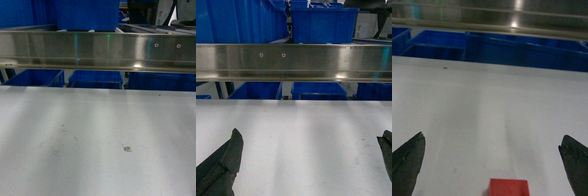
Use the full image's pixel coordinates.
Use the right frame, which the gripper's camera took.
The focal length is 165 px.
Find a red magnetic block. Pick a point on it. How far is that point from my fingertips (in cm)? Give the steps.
Where the fingertips would meet: pixel (494, 139), depth ≈ 10.1 cm
Red magnetic block: pixel (508, 187), depth ≈ 13.8 cm
Forward = object depth − fingertip depth = 13.8 − 10.1 = 3.7 cm
Right of the fingertips ≈ 1.6 cm
Down from the fingertips ≈ 4.9 cm
Total distance = √(forward² + right² + down²) = √(3.7² + 1.6² + 4.9²) = 6.3 cm
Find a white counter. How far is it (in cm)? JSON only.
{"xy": [475, 106], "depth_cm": 26.3}
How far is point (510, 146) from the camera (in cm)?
21.5
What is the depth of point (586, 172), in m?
0.079
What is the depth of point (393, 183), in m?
0.069
